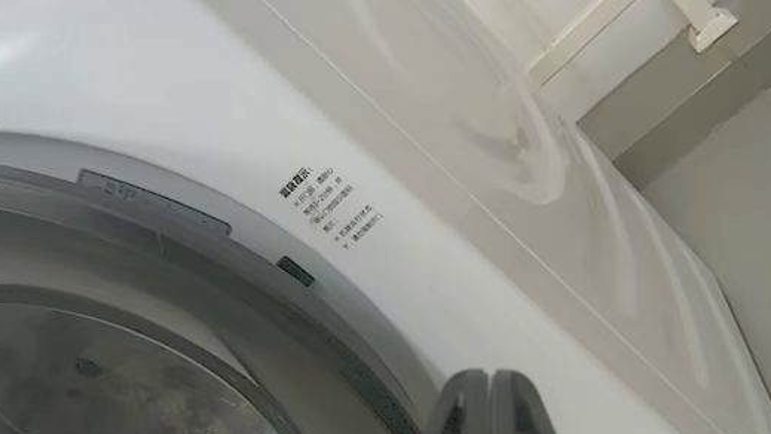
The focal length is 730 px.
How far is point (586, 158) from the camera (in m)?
0.676
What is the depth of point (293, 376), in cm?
37.3
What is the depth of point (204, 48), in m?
0.329
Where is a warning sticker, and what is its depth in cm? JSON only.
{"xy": [320, 193], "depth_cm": 36.5}
